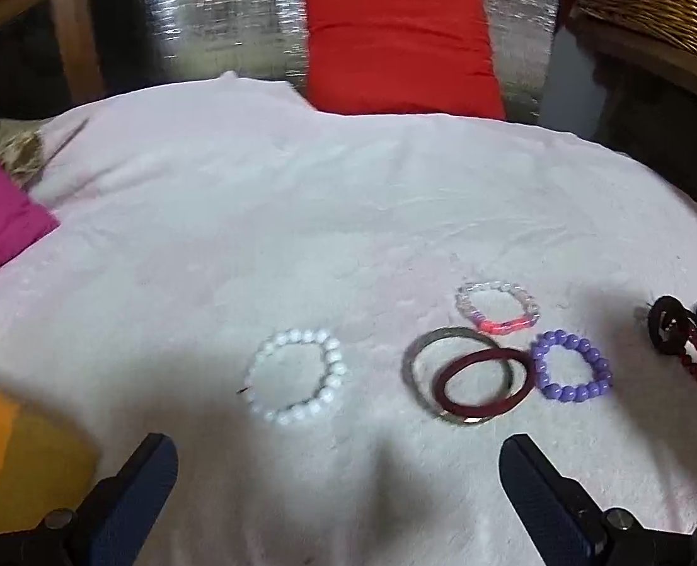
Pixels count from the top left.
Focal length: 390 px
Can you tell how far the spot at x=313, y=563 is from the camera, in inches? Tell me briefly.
Looks like 5.3 inches.
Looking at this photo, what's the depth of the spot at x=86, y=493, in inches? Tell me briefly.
Approximately 5.8 inches.
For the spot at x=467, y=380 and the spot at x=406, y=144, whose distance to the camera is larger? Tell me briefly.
I'd go with the spot at x=406, y=144.
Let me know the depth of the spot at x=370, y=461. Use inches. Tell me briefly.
Around 6.9 inches.
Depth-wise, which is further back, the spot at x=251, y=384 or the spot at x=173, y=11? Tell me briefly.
The spot at x=173, y=11, I'd say.
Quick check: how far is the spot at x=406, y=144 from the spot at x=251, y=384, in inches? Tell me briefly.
The distance is about 14.9 inches.
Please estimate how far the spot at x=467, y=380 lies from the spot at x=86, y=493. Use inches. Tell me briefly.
Approximately 8.8 inches.
